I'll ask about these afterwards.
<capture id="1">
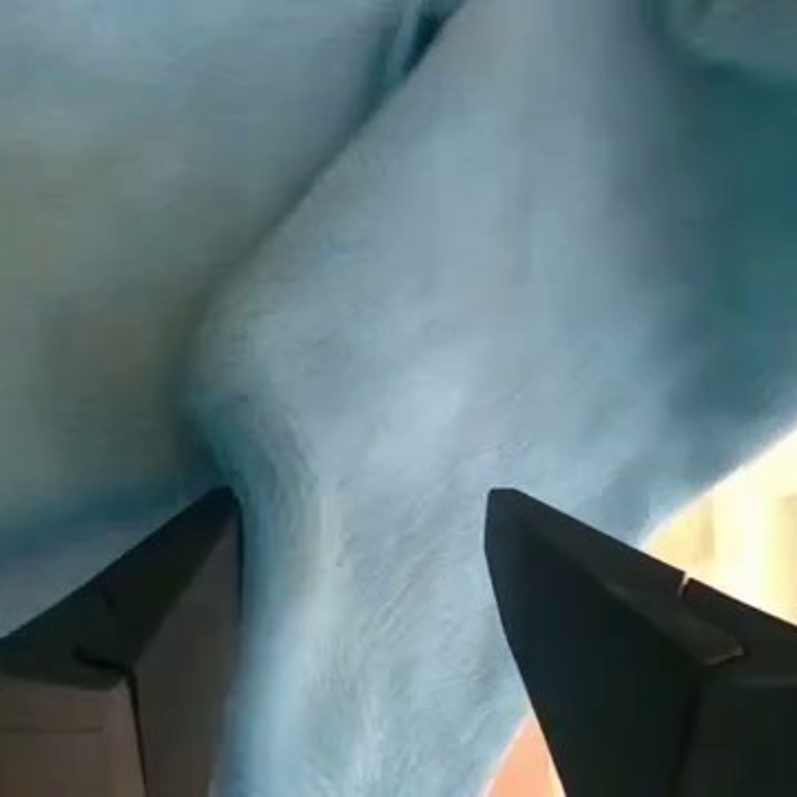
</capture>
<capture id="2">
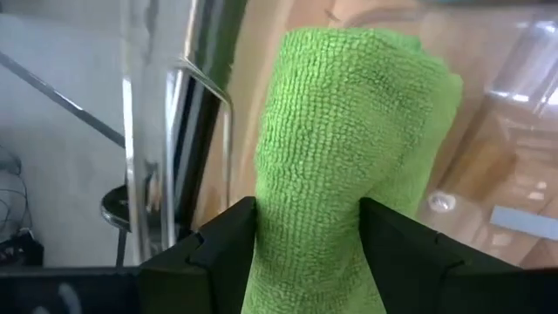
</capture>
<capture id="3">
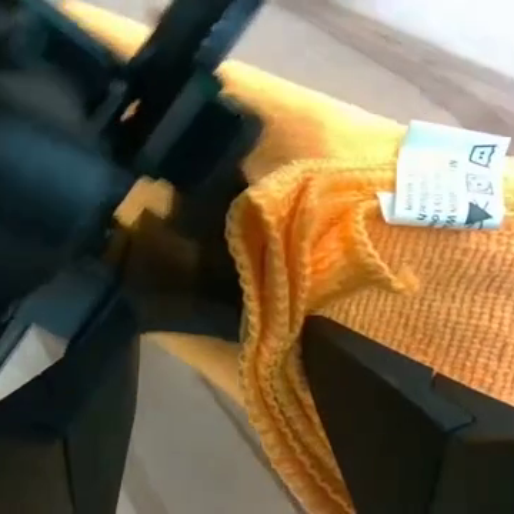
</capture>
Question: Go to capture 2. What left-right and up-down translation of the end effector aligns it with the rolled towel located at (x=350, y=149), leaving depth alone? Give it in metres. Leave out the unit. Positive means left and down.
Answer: (-0.012, -0.028)

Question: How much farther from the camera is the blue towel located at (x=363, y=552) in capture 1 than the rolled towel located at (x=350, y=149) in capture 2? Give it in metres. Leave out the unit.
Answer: 0.040

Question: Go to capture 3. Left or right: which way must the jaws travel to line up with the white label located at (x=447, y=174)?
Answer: right

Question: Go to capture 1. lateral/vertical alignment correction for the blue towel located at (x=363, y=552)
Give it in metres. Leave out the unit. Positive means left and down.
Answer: (0.002, 0.017)

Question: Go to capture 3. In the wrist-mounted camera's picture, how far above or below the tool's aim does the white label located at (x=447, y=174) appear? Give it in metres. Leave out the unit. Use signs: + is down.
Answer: -0.035

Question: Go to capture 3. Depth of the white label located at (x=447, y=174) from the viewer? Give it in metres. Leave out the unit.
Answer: 0.110

